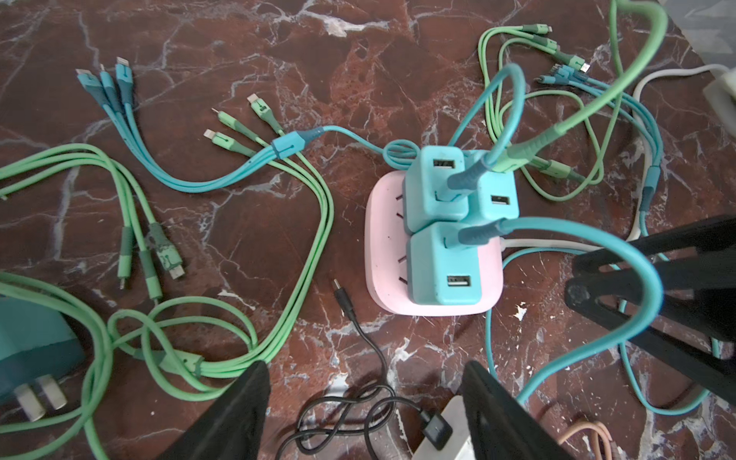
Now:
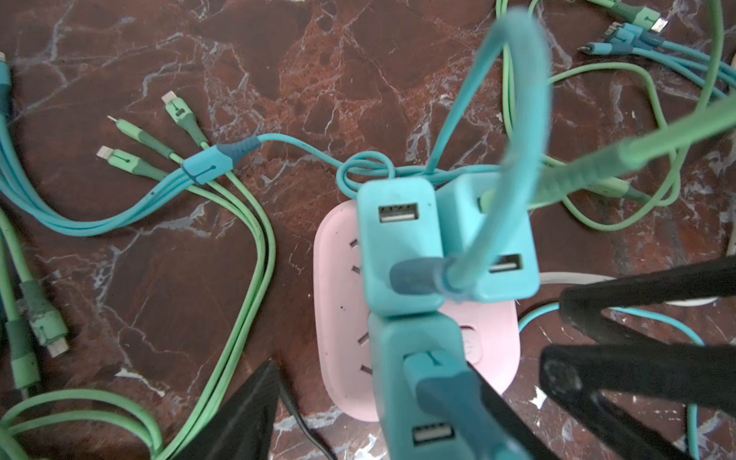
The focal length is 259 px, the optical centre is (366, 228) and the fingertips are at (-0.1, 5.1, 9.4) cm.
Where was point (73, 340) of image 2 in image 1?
[186, 268]
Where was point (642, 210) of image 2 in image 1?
[580, 187]
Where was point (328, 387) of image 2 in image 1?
[377, 292]
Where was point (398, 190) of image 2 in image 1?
[444, 151]
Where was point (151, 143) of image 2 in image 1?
[243, 129]
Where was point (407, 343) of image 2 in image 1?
[446, 232]
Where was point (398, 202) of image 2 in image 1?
[444, 158]
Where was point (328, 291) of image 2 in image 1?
[380, 225]
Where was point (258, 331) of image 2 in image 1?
[322, 264]
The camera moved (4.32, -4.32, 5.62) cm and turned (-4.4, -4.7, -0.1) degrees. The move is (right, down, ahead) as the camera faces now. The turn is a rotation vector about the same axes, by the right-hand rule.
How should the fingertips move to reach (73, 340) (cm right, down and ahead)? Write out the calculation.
Same point in image 1: (186, 268)
Lens distortion: small
With the camera's turn undone = (186, 268) rotated by (4.4, 4.7, 0.1) degrees = (217, 246)
Parallax in x = 217 - 73 = 144 px
Pixels from centre = 217 - 366 = -149 px
Depth = (focal length · move right - pixels from centre · move ahead) / parallax = (259 · 4.32 - (-149) · 5.62) / 144 = (1118.88 - (-837.38)) / 144 = 1956.26 / 144 = 13.6 cm
Right of the camera ≈ -15.5 cm
Down from the camera ≈ 5.5 cm
Offset = (right, down, depth) - fingertips = (-15.5, 5.5, 13.6) - (-0.1, 5.1, 9.4) = (-15.4, 0.4, 4.2) cm
If I closed now, would that point be between the fingertips? no
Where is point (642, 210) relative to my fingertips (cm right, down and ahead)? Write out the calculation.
Same point in image 1: (580, 187)
Lens distortion: small
With the camera's turn undone = (580, 187) rotated by (4.4, 4.7, 0.1) degrees = (623, 163)
Parallax in y = 163 - 210 = -47 px
Pixels from centre = 163 - 228 = -65 px
Depth = (focal length · move down - pixels from centre · move ahead) / parallax = (259 · (-4.32) - (-65) · 5.62) / (-47) = (-1118.88 - (-365.3)) / (-47) = -753.58 / (-47) = 16.0 cm
Right of the camera ≈ 17.2 cm
Down from the camera ≈ -1.0 cm
Offset = (right, down, depth) - fingertips = (17.2, -1.0, 16.0) - (-0.1, 5.1, 9.4) = (17.3, -6.1, 6.6) cm
If I closed now, would that point be between the fingertips? no
